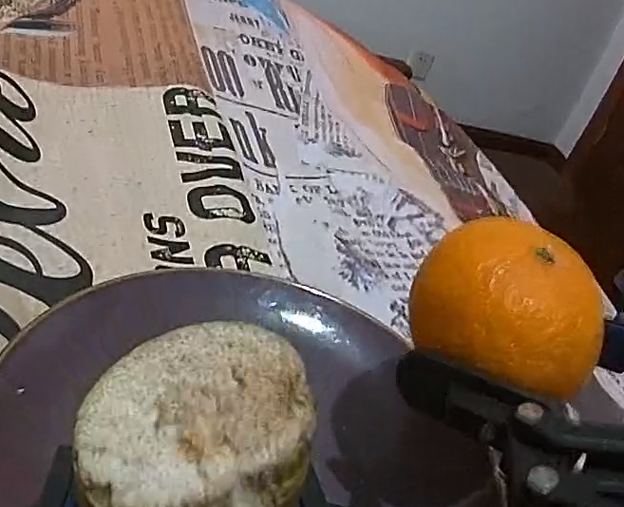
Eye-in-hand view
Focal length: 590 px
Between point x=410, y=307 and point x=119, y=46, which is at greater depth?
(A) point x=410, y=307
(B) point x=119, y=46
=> B
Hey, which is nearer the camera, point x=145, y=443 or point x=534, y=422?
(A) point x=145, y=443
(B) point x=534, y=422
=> A
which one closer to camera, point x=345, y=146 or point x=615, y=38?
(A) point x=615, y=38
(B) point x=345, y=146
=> B
